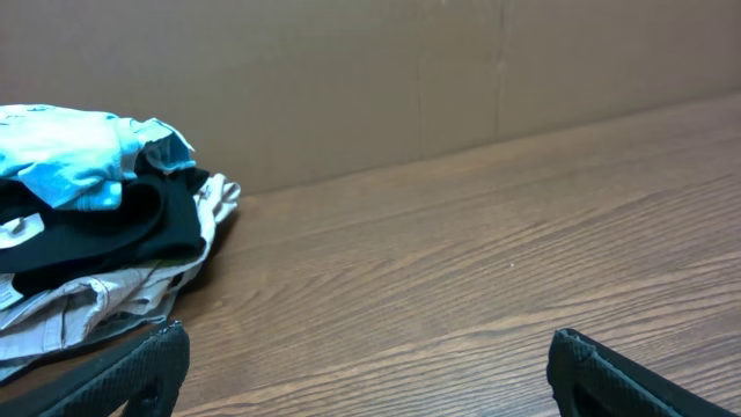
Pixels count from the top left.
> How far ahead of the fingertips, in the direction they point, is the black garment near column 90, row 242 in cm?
17.6 centimetres
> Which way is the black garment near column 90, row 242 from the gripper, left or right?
left
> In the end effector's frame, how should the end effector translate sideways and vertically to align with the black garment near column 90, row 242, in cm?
left: 21.7 centimetres, down: 7.8 centimetres
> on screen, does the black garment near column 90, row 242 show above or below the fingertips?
above
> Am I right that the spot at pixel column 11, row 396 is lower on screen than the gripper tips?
yes
